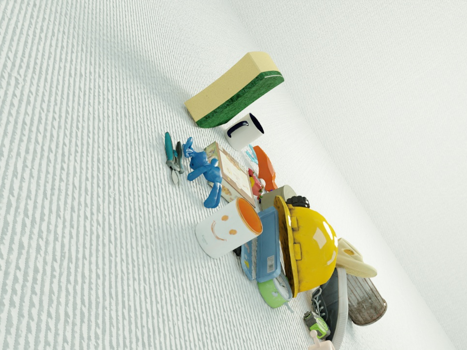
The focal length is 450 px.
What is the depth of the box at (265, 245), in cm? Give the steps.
Edge pixels: (259, 211), (264, 281)
Physical span ≈ 15.8 cm
Apparent span = √((264 − 259)² + (281 − 211)²) = 70 px
Depth = focal length × physical span / apparent span = 450 × 15.8 / 70 = 101.6 cm
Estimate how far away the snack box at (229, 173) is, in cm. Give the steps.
Edge pixels: (206, 146), (255, 207)
Physical span ≈ 19.6 cm
Apparent span = √((255 − 206)² + (207 − 146)²) = 78 px
Depth = focal length × physical span / apparent span = 450 × 19.6 / 78 = 113.1 cm
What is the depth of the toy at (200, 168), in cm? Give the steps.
Edge pixels: (191, 136), (208, 208)
Physical span ≈ 16.1 cm
Apparent span = √((208 − 191)² + (208 − 136)²) = 74 px
Depth = focal length × physical span / apparent span = 450 × 16.1 / 74 = 97.9 cm
